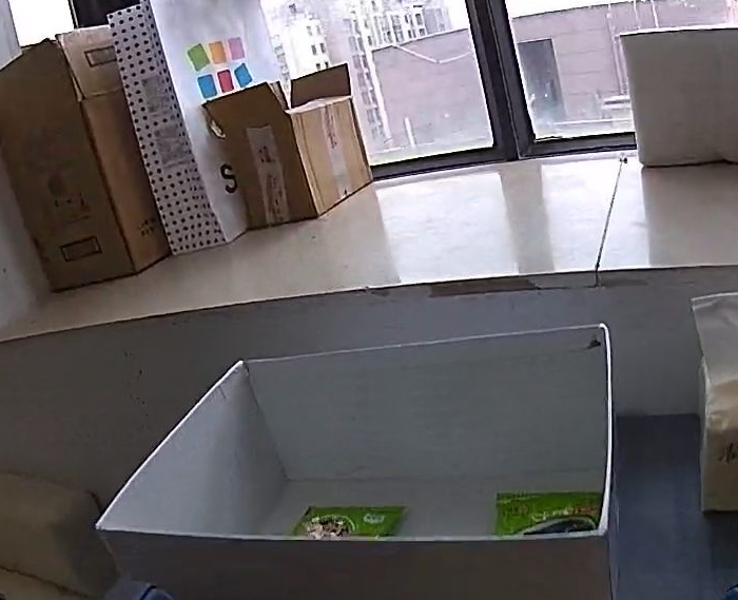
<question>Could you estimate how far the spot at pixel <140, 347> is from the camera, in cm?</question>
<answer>72.2 centimeters</answer>
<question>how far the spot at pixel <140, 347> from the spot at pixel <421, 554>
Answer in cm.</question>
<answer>54.3 centimeters</answer>
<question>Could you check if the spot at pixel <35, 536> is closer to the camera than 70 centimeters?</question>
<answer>no</answer>
